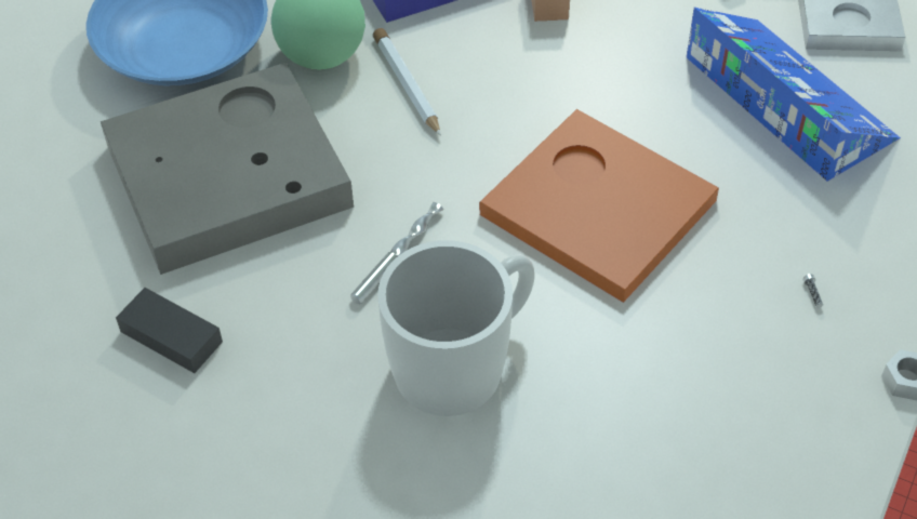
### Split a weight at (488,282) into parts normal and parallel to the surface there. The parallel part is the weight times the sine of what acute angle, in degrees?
89

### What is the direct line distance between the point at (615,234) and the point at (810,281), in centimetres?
12.8

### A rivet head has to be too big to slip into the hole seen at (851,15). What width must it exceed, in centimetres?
2.8

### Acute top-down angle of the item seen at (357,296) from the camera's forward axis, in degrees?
35

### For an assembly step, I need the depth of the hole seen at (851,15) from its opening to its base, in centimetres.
0.5

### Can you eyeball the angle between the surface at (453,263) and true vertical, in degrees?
1

